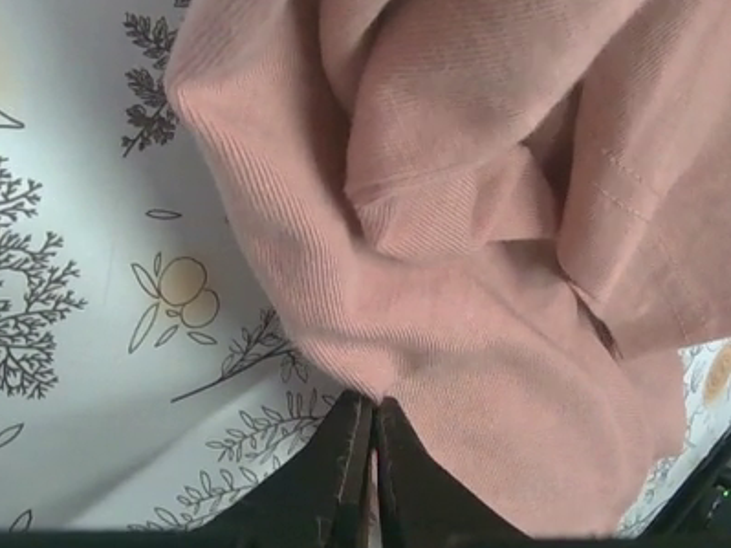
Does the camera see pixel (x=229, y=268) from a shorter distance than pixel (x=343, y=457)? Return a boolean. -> false
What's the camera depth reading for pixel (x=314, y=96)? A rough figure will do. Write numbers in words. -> eleven centimetres
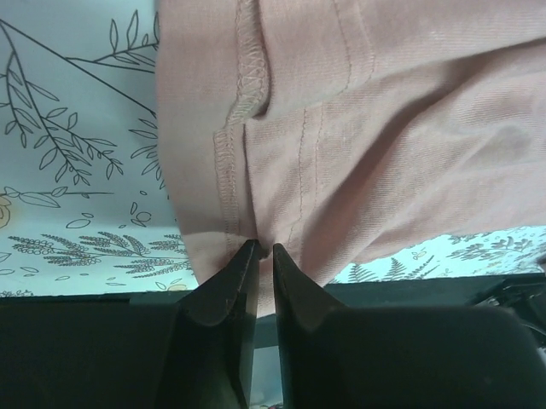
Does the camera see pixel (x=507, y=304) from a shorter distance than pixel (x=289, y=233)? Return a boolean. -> false
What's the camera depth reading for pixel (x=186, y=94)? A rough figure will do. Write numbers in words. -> nine centimetres
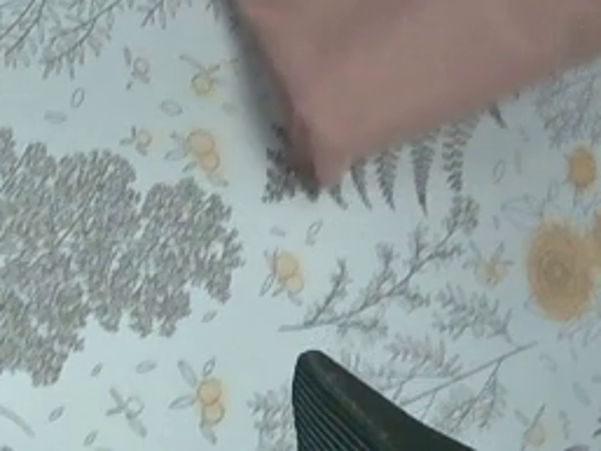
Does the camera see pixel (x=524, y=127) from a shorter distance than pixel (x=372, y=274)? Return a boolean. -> false
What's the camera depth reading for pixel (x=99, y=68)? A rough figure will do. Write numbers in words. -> thirty-four centimetres
